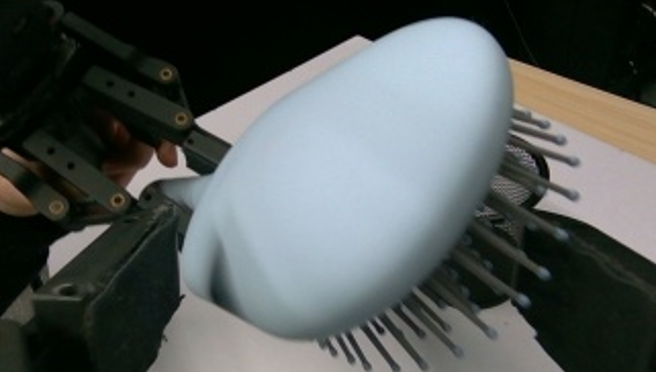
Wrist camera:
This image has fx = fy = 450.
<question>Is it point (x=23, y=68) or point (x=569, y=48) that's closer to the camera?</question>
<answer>point (x=23, y=68)</answer>
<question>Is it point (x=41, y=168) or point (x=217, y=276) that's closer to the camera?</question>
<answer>point (x=217, y=276)</answer>
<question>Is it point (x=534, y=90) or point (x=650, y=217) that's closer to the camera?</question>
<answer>point (x=650, y=217)</answer>
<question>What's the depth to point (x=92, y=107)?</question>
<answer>approx. 7.5 in</answer>
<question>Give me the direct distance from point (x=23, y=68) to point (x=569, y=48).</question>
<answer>approx. 59.2 in</answer>
